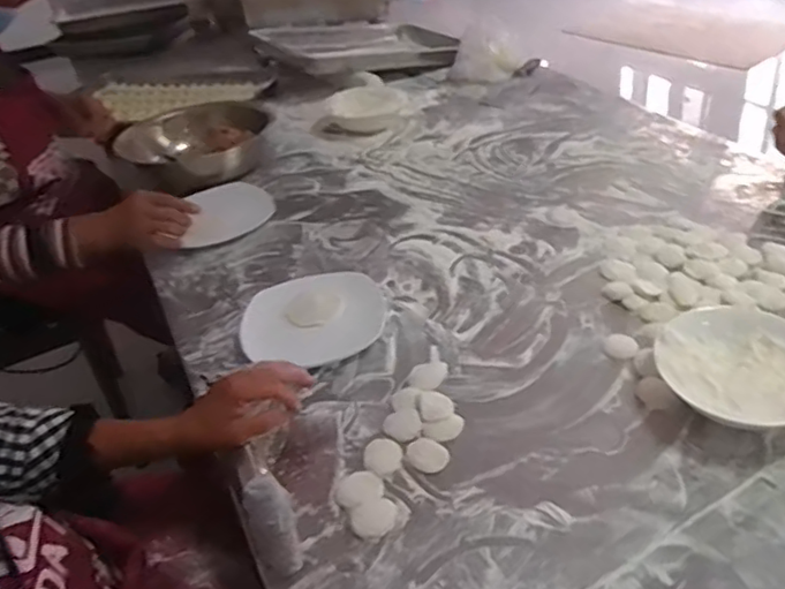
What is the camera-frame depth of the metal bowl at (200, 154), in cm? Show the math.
Opposite edges: (116, 157), (268, 112)
Physical span across the line of sight ≈ 30.3 cm
Apparent span = √((268 - 116)² + (157 - 112)²) = 159 px
Focal length ≈ 680 px
Depth = focal length × physical span / apparent span = 680 × 30.3 / 159 = 129.6 cm
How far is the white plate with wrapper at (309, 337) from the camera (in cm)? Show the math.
Opposite edges: (238, 338), (387, 305)
Physical span across the line of sight ≈ 19.9 cm
Apparent span = √((387 - 238)² + (338 - 305)²) = 153 px
Depth = focal length × physical span / apparent span = 680 × 19.9 / 153 = 88.4 cm
